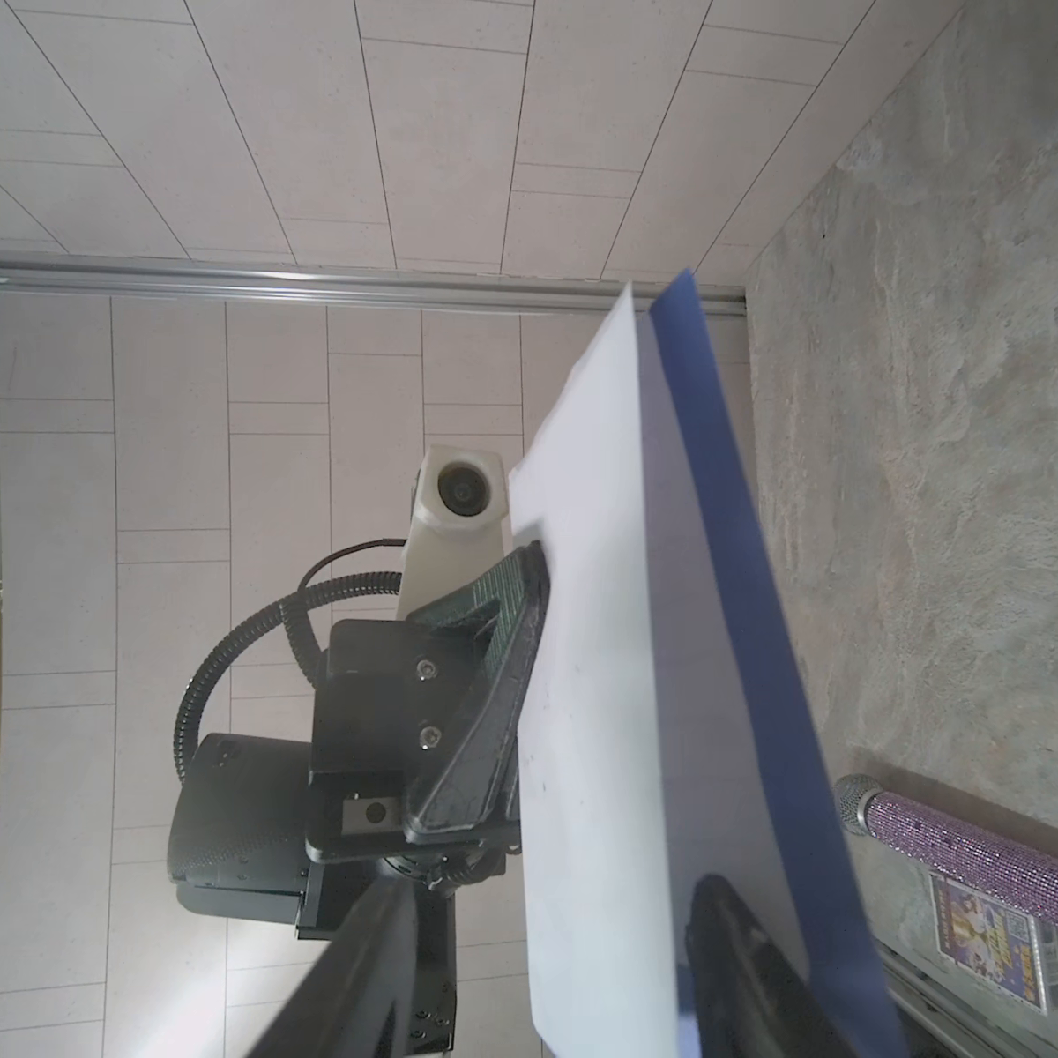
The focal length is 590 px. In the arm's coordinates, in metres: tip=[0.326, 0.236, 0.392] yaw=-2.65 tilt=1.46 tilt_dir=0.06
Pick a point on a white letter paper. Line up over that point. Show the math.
White letter paper: pixel (595, 687)
Spot straight below the gripper: right of the image
Offset right in the image ~ -0.036 m
Offset up in the image ~ 0.023 m
Image right, in the arm's axes = (cos(yaw), sin(yaw)) = (cos(-2.65), sin(-2.65)) = (-0.882, -0.472)
Image up, in the arm's axes = (-sin(yaw), cos(yaw)) = (0.472, -0.882)
Move = offset right * image right + offset up * image up = -0.036 * (-0.882, -0.472) + 0.023 * (0.472, -0.882) = (0.043, -0.003) m
Target = tip + move = (0.326, 0.236) + (0.043, -0.003) = (0.369, 0.233) m
Length of the move = sqrt(0.043**2 + (-0.003)**2) = 0.043 m
Lined up to begin with (within 0.02 m)? 0.043 >= 0.02, so no
